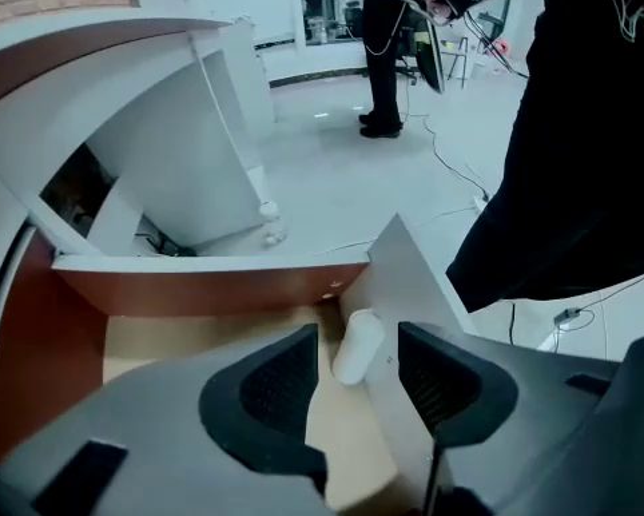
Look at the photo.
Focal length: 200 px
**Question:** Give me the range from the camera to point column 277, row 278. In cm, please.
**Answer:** 19 cm.

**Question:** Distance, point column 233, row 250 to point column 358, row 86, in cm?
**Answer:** 201 cm.

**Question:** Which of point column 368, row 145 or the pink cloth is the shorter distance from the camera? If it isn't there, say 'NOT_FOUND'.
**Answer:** NOT_FOUND

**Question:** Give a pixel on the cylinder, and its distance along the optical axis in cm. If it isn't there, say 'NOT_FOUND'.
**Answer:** column 361, row 337, 20 cm

